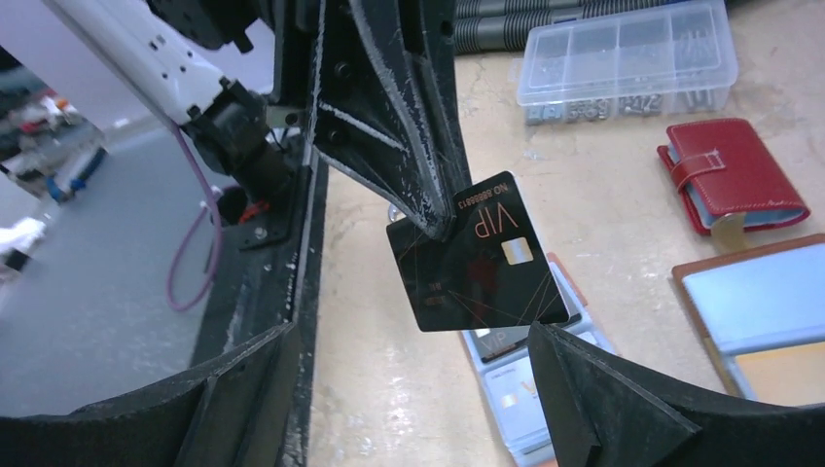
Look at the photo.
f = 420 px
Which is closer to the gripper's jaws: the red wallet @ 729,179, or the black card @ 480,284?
black card
